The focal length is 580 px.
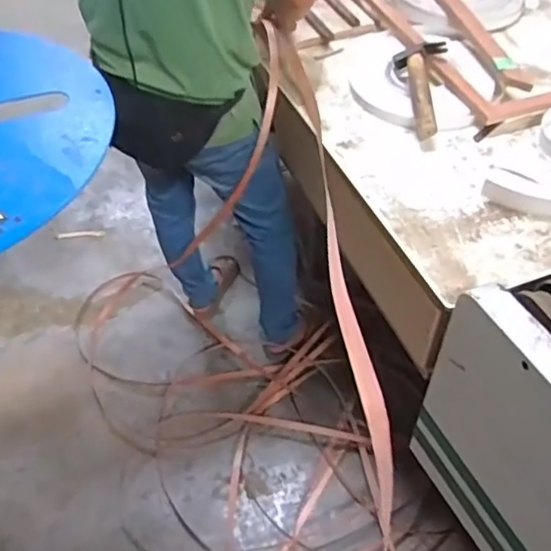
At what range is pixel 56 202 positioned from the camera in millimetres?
848

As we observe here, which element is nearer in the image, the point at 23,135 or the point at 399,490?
the point at 23,135

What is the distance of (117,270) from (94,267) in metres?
0.083

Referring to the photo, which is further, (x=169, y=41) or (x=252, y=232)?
(x=252, y=232)

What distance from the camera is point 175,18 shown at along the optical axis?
1.058 metres

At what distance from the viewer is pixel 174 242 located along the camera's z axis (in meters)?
1.666

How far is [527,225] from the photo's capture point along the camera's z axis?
3.199 feet

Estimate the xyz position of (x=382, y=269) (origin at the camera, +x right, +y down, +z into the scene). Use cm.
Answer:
(18.9, -0.9, 102.0)

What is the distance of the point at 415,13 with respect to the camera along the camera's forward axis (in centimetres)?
145.9

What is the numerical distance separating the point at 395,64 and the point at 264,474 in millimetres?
1056

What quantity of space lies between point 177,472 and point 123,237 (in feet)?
3.401

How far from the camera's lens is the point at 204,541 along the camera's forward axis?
1.375 m

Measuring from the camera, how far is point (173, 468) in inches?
60.24

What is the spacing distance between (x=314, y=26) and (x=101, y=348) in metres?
1.095

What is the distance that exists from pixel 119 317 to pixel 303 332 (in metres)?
0.603

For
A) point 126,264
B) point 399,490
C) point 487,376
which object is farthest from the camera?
point 126,264

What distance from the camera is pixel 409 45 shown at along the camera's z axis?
133.2cm

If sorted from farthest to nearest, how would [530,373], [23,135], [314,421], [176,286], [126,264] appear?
[126,264] → [176,286] → [314,421] → [23,135] → [530,373]

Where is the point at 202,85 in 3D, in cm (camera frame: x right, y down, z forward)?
(-13.8, -35.9, 113.2)

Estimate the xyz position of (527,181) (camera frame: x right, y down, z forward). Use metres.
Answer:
(0.460, -0.169, 1.069)

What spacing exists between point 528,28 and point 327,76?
54.5 cm

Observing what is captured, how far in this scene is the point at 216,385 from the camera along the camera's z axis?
1638 millimetres

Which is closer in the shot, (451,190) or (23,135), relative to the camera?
(23,135)
